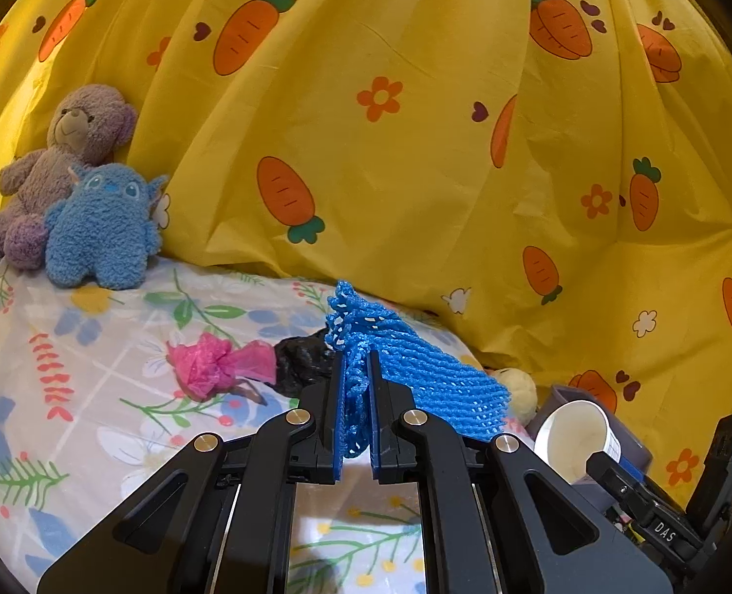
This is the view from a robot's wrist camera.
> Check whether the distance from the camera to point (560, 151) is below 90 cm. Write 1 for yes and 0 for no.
1
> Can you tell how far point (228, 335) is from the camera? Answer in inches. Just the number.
13.3
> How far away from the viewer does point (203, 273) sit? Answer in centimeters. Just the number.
41.3
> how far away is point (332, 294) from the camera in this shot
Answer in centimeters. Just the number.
50.9
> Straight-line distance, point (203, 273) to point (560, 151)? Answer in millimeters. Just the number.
714
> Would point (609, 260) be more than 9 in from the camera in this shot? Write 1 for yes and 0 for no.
1
